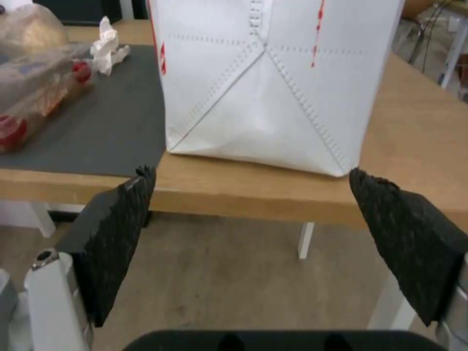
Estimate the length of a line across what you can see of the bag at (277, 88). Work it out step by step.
Real span ≈ 20.2 cm
Edge pixels: (163, 88), (377, 88)
Span in the image = 377 - 163 = 214 px
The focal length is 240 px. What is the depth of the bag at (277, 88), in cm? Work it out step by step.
Depth = focal length × real span / span in the image = 240 × 20.2 / 214 = 22.7 cm
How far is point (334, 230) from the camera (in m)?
1.26
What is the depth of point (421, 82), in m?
0.43
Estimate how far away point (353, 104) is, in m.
0.21
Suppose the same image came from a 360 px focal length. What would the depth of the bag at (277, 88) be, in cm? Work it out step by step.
Depth = focal length × real span / span in the image = 360 × 20.2 / 214 = 34.0 cm
